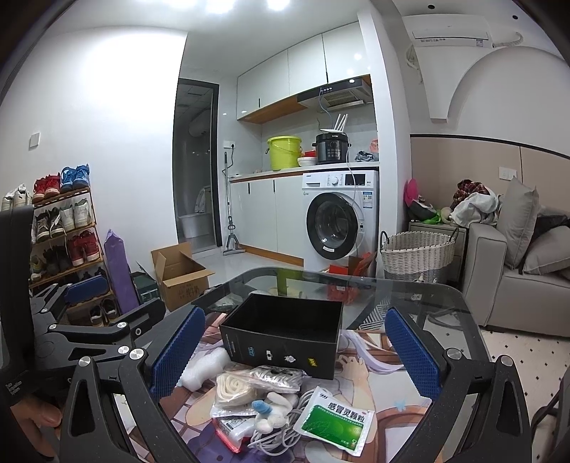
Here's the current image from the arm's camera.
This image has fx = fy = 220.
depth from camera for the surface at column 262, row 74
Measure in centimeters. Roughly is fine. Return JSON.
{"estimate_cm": 192}
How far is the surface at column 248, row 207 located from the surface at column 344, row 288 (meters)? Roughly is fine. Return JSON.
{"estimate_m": 1.90}
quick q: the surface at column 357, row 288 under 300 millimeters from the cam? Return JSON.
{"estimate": false}
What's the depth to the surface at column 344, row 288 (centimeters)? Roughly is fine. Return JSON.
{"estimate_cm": 65}
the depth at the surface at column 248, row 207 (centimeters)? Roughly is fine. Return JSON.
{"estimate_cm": 234}
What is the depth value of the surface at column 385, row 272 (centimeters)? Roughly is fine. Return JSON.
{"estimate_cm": 118}
